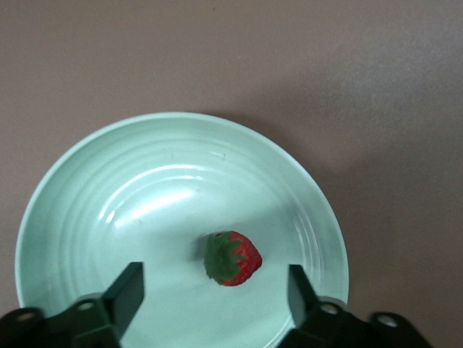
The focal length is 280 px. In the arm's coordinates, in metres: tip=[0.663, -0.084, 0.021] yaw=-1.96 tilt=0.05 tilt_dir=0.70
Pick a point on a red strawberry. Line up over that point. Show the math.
Red strawberry: at (232, 259)
Spot straight below the gripper: (216, 283)
Offset right in the image ≈ 0.010 m
Offset up in the image ≈ 0.017 m
Image right, in the arm's axes = (cos(yaw), sin(yaw)) = (cos(-1.96), sin(-1.96)) = (-0.379, -0.925)
Image up, in the arm's axes = (-sin(yaw), cos(yaw)) = (0.925, -0.379)
Move = offset right * image right + offset up * image up = 0.010 * (-0.379, -0.925) + 0.017 * (0.925, -0.379) = (0.012, -0.016) m
Goal = tip + move = (0.663, -0.084) + (0.012, -0.016) = (0.675, -0.100) m
Distance to move = sqrt(0.012^2 + (-0.016)^2) = 0.02000 m
Lined up before the move (within 0.02 m)? 0.02000 >= 0.02, so no
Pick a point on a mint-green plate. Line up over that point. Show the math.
Mint-green plate: at (155, 181)
Spot straight below the gripper: (216, 283)
Offset right in the image ≈ -0.040 m
Offset up in the image ≈ 0.059 m
Image right, in the arm's axes = (cos(yaw), sin(yaw)) = (cos(-1.96), sin(-1.96)) = (-0.379, -0.925)
Image up, in the arm's axes = (-sin(yaw), cos(yaw)) = (0.925, -0.379)
Move = offset right * image right + offset up * image up = -0.040 * (-0.379, -0.925) + 0.059 * (0.925, -0.379) = (0.070, 0.015) m
Goal = tip + move = (0.663, -0.084) + (0.070, 0.015) = (0.733, -0.069) m
Distance to move = sqrt(0.070^2 + 0.015^2) = 0.072 m
Lined up before the move (within 0.02 m)? 0.072 >= 0.02, so no
